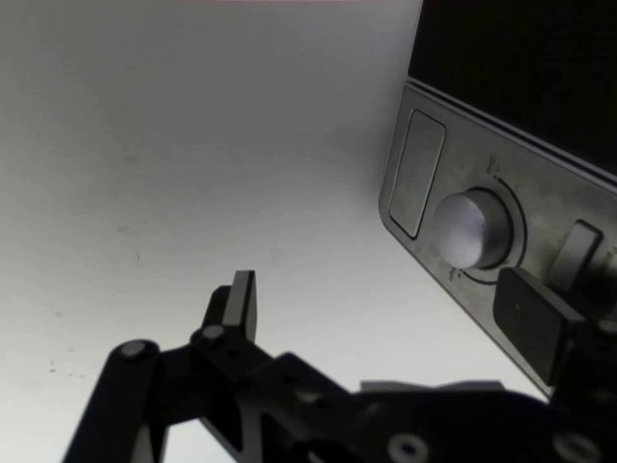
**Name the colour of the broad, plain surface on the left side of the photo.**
White to light grey

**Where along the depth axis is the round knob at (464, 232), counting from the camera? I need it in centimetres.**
17.3

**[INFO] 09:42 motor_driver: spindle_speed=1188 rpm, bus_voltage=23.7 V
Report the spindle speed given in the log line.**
The spindle speed is 1188 rpm.

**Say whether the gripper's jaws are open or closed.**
The gripper's jaws are open, with a wide gap between them.

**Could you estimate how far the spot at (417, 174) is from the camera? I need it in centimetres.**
21.5

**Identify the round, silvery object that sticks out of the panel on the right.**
It is a control knob.

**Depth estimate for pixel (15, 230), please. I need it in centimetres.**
19.7

